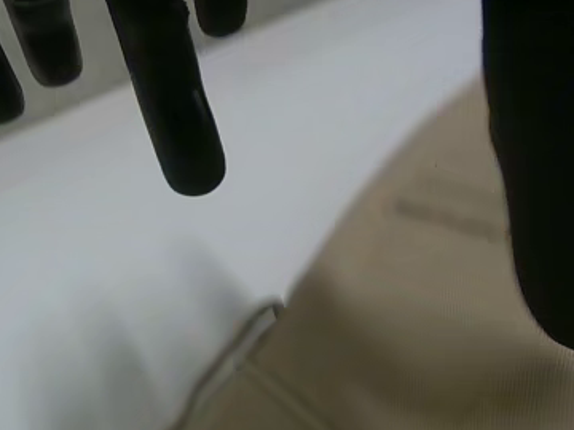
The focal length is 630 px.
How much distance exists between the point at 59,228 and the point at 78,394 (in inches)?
6.42

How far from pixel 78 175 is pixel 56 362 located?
0.20m

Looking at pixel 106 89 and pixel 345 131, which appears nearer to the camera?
pixel 345 131

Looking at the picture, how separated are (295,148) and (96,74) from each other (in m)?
0.29

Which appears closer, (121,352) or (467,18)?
(121,352)

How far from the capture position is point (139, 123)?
0.55 m

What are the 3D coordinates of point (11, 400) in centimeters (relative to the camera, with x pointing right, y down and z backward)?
(-14.4, 9.8, -31.3)

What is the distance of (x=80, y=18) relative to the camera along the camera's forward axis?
596 mm

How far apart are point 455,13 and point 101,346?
1.370 feet

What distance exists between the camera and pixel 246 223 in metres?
0.38

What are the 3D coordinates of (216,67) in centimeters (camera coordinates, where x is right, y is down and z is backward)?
(-7.0, -14.4, -61.6)

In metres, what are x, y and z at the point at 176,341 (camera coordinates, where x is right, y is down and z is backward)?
(-0.058, 0.066, -0.322)

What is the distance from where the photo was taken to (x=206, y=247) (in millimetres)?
375

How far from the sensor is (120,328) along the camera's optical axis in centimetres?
33.8

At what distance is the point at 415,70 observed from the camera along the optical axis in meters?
0.49

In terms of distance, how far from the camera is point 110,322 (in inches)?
13.57

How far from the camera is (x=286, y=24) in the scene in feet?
2.22

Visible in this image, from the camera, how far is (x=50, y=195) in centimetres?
48.1

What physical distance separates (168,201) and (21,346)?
13.8 cm

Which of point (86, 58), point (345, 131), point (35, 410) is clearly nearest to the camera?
point (35, 410)

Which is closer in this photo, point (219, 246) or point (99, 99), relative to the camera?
point (219, 246)

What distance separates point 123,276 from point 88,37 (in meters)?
0.33

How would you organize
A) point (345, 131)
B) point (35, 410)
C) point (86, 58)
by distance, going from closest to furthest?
point (35, 410) < point (345, 131) < point (86, 58)
